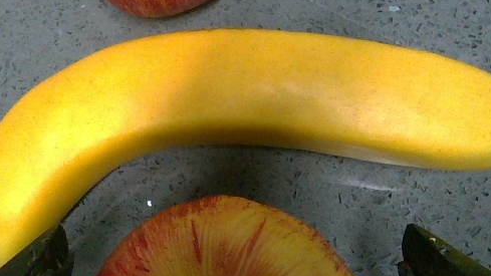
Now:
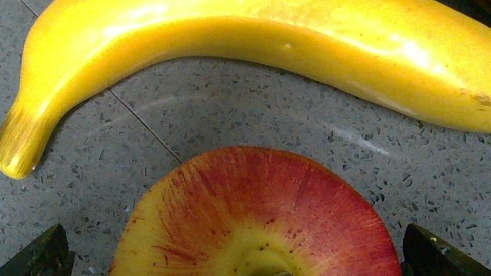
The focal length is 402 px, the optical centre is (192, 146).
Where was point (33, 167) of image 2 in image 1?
out of view
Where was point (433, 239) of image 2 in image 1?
on the gripper
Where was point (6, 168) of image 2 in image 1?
out of view
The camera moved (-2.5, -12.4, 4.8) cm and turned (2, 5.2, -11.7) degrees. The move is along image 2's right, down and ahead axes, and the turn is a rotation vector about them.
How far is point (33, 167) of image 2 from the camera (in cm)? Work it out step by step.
Match in image 1: out of view, so can't triangulate
Depth ≈ 14.7 cm
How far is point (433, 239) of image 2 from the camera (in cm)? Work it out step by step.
Match in image 1: it moves with the camera, so can't triangulate
Depth ≈ 9.0 cm
